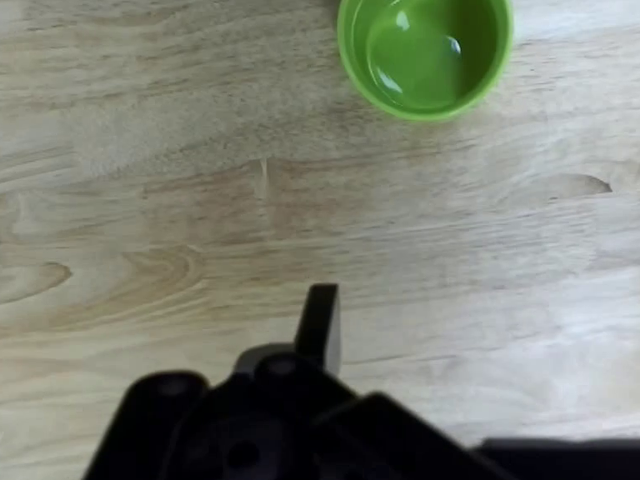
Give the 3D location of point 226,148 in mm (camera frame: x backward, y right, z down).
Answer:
(-415, -61, -61)

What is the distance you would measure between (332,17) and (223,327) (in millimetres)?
223

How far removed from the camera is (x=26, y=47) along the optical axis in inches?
16.73

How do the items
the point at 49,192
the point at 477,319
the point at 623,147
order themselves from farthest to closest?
the point at 49,192 > the point at 477,319 > the point at 623,147

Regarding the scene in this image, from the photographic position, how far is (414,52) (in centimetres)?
38.0

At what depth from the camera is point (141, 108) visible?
1.377 ft

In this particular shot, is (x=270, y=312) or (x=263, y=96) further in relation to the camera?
(x=270, y=312)

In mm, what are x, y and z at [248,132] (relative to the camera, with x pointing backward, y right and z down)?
(-411, -46, -71)

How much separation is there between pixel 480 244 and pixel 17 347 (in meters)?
0.34

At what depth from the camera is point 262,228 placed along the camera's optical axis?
16.60 inches

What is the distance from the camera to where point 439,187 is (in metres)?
0.40

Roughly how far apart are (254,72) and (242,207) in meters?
0.09

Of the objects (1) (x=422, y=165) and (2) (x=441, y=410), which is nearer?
(1) (x=422, y=165)

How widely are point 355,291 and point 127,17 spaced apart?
232 mm

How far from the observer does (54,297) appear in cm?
45.7

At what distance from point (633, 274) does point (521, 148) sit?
11.4cm

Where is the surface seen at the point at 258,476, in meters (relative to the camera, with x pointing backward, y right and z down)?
(-0.119, -0.011, 0.045)

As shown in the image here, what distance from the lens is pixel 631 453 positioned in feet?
0.30

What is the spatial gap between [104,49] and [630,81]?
0.34m

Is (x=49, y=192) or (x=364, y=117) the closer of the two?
(x=364, y=117)

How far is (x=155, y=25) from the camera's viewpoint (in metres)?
0.41

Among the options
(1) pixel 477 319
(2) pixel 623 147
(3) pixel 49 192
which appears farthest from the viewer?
(3) pixel 49 192

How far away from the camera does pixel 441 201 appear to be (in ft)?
1.30
